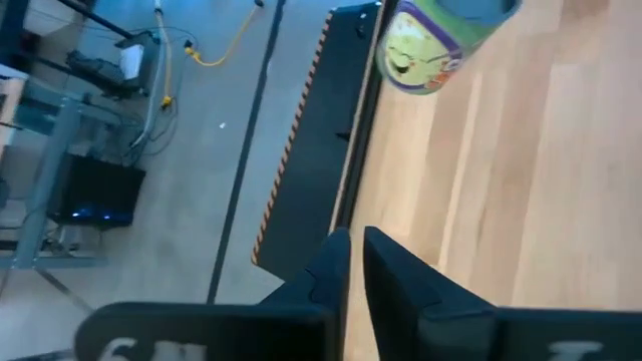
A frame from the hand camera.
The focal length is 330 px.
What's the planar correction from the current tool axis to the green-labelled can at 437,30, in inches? right: 2.4 in; up: 3.0 in
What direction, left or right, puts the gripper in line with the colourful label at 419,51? right
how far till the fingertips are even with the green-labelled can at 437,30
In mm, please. 125 mm
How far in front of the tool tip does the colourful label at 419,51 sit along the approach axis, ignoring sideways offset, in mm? 139 mm
